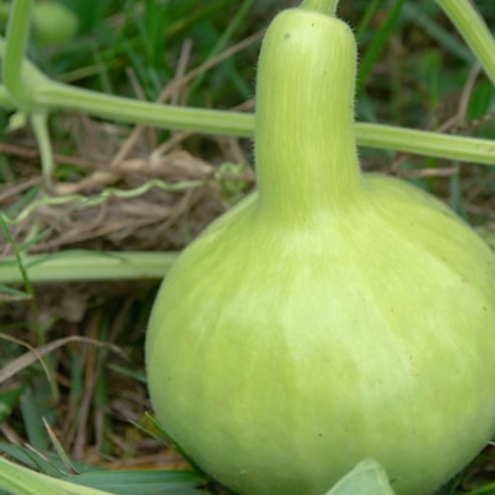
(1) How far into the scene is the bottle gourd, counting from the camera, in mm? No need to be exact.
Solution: 705 mm
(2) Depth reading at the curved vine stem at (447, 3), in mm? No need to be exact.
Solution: 809 mm
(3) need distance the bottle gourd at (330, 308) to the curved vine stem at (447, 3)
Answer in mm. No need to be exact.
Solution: 170 mm
